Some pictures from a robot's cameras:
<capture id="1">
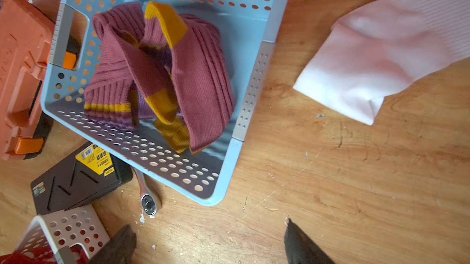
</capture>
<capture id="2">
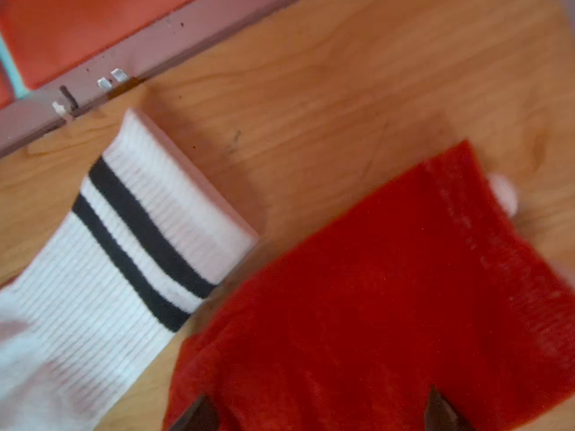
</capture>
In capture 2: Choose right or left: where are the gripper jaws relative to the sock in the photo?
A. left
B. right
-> B.
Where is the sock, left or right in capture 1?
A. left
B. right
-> B.
